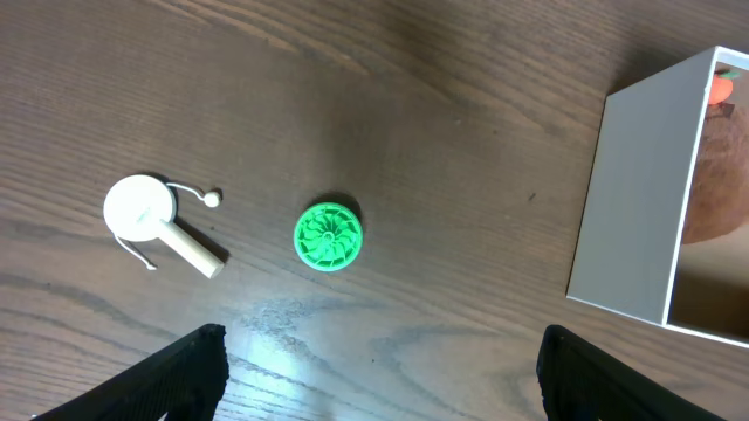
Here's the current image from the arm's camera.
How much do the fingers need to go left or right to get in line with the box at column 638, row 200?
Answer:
Roughly 19.3 centimeters to the right for the box at column 638, row 200.
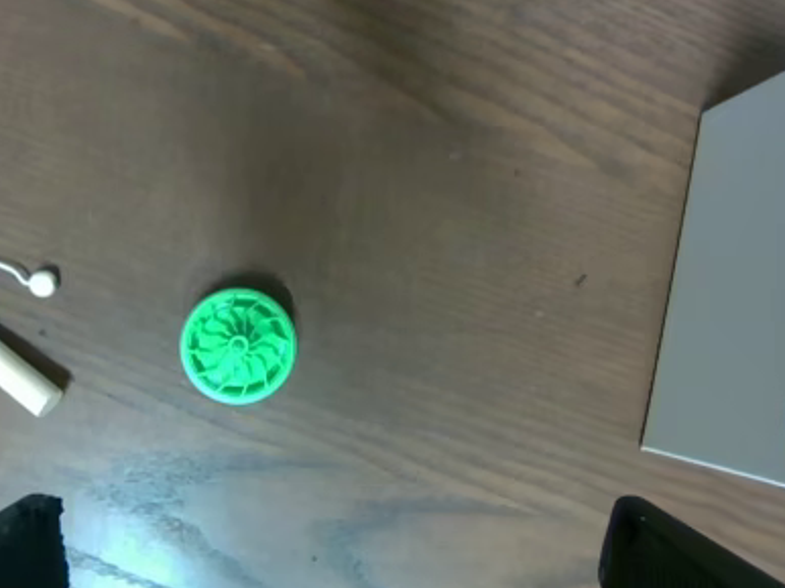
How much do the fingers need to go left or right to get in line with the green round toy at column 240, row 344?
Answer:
Roughly 3.7 centimeters to the left for the green round toy at column 240, row 344.
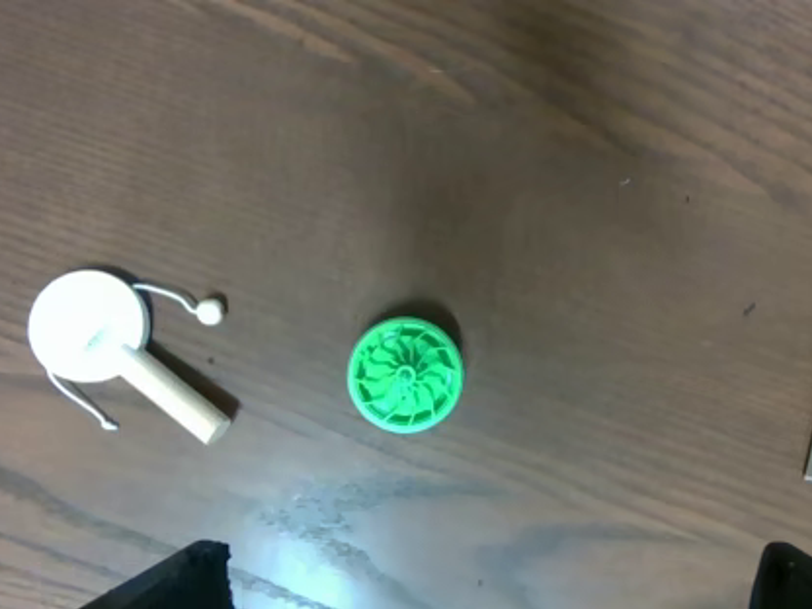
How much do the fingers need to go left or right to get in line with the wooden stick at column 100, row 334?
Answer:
Roughly 17.3 centimeters to the left for the wooden stick at column 100, row 334.
